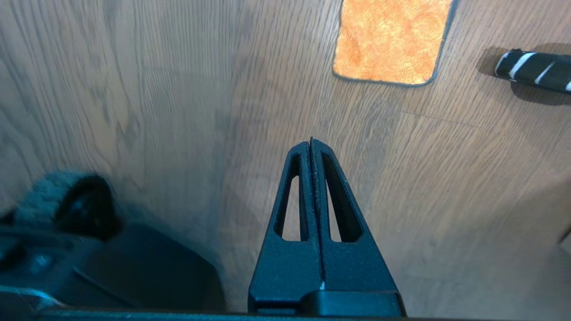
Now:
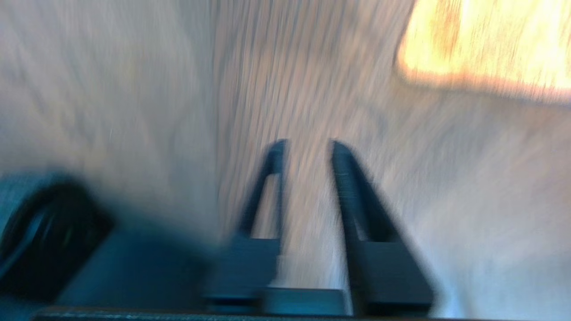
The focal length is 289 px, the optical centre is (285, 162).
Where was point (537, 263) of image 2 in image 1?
[462, 230]
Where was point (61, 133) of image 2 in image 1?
[111, 140]
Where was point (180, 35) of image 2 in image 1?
[213, 63]
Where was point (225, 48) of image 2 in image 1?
[238, 70]
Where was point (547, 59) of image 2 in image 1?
[404, 67]
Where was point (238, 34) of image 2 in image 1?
[247, 62]
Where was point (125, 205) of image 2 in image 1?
[141, 209]
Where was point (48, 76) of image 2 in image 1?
[120, 93]
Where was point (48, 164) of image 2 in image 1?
[88, 171]
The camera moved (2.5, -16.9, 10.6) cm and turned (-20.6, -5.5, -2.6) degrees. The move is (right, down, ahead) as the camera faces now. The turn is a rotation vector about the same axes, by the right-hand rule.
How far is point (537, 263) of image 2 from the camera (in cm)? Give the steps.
Same point in image 1: (462, 230)
Lens distortion: small
With the camera's turn undone = (462, 230) rotated by (20.6, 5.5, 2.6) degrees = (497, 135)
Parallax in y = 135 − 263 = -128 px
Pixels from centre = 135 − 162 = -27 px
Depth = (focal length × move down − pixels from centre × move ahead) ÷ parallax = (289 × (-16.9) − (-27) × 10.6) ÷ (-128) = (-4884.1 − (-286.2)) ÷ (-128) = -4597.9 ÷ (-128) = 35.9 cm
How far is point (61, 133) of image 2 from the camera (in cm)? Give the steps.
Same point in image 1: (111, 140)
Lens distortion: small
With the camera's turn undone = (111, 140) rotated by (20.6, 5.5, 2.6) degrees = (135, 24)
Parallax in y = 24 − 133 = -109 px
Pixels from centre = 24 − 162 = -138 px
Depth = (focal length × move down − pixels from centre × move ahead) ÷ parallax = (289 × (-16.9) − (-138) × 10.6) ÷ (-109) = (-4884.1 − (-1462.8)) ÷ (-109) = -3421.3 ÷ (-109) = 31.4 cm
